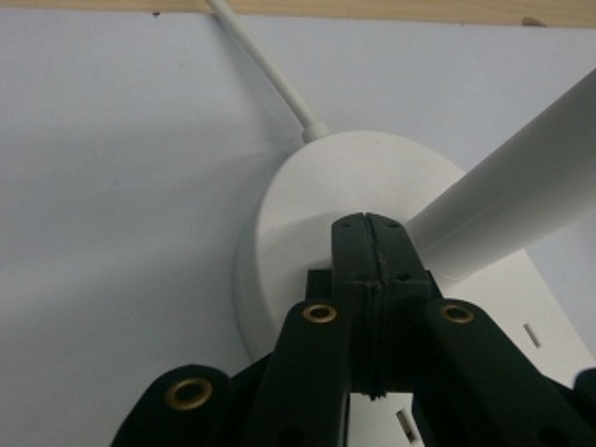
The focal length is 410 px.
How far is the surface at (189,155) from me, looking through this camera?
147mm.
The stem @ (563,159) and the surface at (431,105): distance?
152mm.
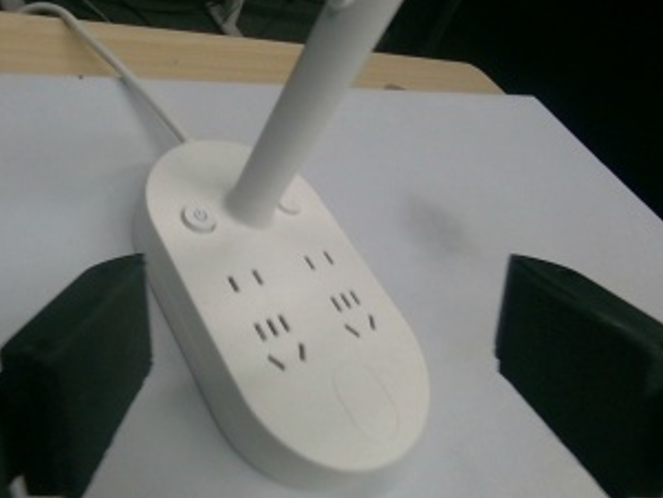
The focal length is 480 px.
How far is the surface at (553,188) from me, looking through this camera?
504mm.
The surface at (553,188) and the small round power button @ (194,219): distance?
412mm.
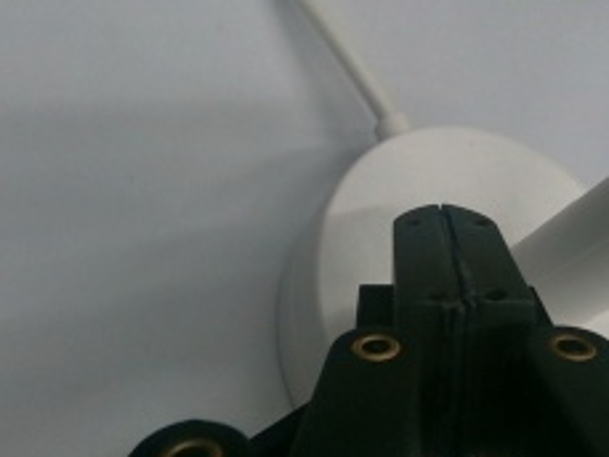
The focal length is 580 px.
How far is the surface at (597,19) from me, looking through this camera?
259mm.
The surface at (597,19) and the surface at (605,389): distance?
255mm.
